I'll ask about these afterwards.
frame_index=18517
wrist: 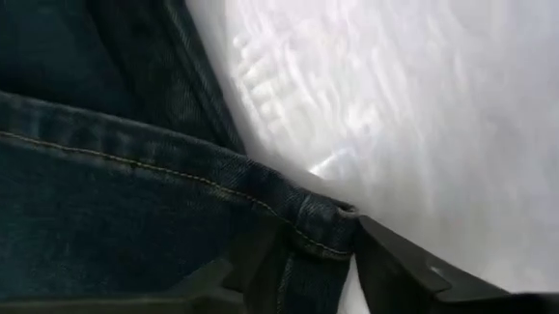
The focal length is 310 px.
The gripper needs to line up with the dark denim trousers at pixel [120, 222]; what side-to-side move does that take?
Left 72 millimetres.

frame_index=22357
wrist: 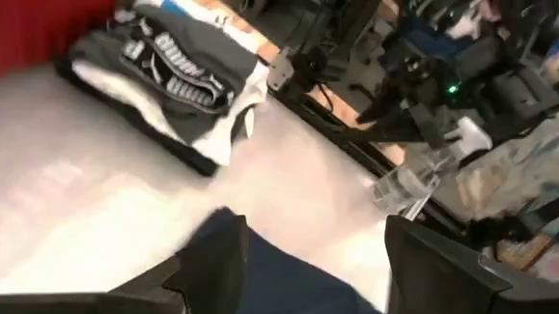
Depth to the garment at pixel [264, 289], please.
468 millimetres.

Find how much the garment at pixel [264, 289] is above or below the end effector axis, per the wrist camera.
Down 263 millimetres.

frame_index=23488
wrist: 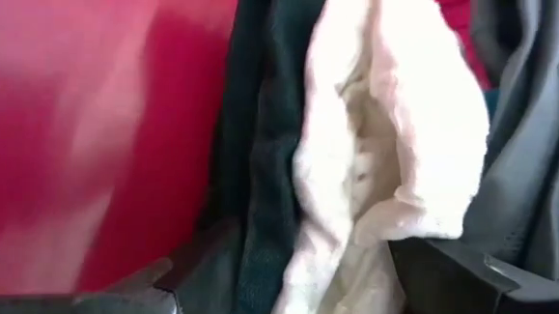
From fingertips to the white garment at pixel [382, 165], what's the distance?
32 millimetres.

